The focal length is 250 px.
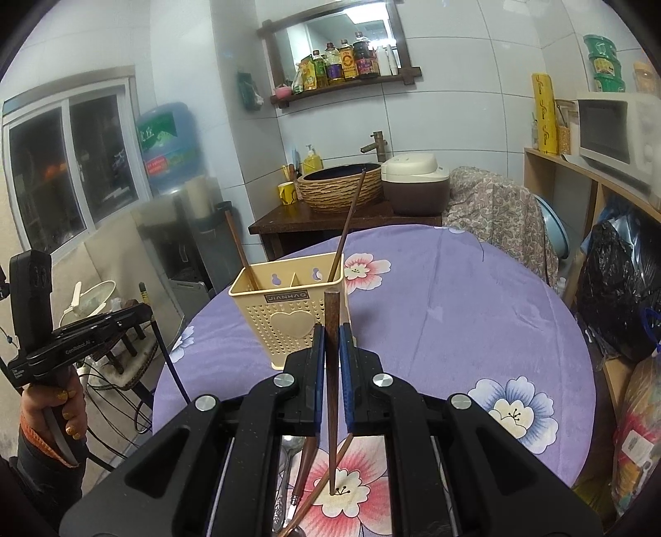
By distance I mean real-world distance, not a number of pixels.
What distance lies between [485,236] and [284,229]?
753mm

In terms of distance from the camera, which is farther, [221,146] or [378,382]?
[221,146]

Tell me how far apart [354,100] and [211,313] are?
1131mm

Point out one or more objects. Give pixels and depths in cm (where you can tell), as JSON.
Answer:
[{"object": "cream perforated utensil holder", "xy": [288, 313], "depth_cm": 30.1}, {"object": "brown-handled utensil", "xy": [303, 466], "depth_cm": 22.0}, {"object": "round table", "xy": [474, 310], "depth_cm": 38.2}, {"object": "brown wooden chopstick", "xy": [332, 392]}, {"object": "metal spoon", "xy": [288, 450], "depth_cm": 24.1}]

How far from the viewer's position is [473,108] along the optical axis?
2.890 feet

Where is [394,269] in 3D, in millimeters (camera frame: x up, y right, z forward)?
(-7, 137, 543)

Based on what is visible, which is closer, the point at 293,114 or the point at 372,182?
the point at 372,182

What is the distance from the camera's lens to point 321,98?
109.4 centimetres

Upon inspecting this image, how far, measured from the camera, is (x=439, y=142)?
3.392ft

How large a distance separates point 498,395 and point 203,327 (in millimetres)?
546

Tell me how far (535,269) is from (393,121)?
2.981 ft

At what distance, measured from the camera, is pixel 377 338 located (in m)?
0.389

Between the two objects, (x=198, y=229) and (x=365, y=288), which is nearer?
(x=365, y=288)

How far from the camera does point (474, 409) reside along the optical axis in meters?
0.061

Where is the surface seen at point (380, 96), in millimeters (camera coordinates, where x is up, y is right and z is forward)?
(815, 235, 1008)

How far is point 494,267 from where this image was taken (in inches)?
18.14

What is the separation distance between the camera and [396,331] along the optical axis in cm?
39.1

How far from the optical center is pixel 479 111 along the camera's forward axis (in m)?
0.878
